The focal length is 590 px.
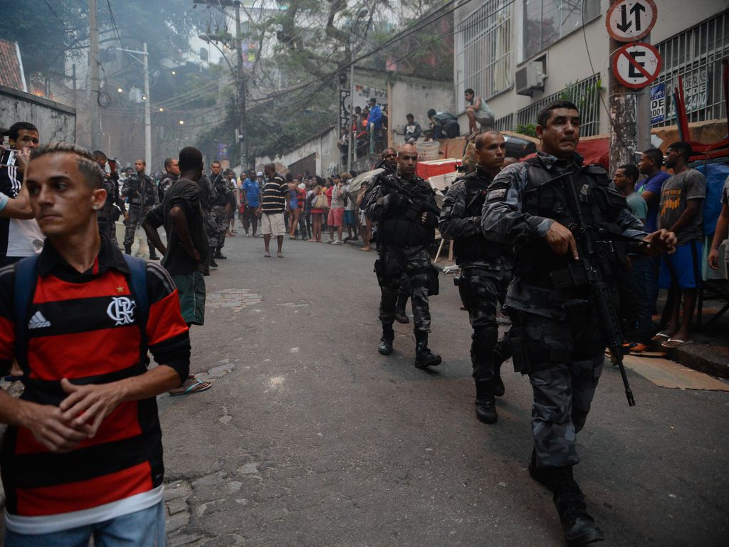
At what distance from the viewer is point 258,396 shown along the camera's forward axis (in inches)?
177

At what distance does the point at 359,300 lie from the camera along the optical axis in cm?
817

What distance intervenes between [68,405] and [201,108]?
61.1 metres

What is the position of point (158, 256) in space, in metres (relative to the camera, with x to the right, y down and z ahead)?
(-4.28, -0.36, 12.25)

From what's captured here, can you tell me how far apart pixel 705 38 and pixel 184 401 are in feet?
31.8

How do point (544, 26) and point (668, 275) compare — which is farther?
point (544, 26)

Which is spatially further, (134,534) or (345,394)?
(345,394)

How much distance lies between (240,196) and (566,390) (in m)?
18.5

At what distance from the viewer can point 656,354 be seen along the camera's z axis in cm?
609

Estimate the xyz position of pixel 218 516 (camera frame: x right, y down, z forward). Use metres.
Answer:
(-0.71, 1.18, 2.87)

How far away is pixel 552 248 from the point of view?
2783 millimetres

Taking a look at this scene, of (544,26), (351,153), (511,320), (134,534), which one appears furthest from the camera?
(351,153)

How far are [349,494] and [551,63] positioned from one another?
13.9m

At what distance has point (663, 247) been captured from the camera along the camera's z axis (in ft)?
9.46

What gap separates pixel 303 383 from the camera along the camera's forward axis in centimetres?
476

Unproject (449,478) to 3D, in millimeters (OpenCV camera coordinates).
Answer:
(469, 1129, 3254)

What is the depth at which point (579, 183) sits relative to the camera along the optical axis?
3113 mm

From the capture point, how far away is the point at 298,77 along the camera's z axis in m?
36.0

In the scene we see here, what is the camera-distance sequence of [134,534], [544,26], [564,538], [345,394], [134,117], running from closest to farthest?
[134,534]
[564,538]
[345,394]
[544,26]
[134,117]

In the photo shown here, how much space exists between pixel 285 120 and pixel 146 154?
10.9 meters

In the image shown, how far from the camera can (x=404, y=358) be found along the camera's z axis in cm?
557

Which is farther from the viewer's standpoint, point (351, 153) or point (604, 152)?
point (351, 153)

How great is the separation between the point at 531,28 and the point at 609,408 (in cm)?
1389
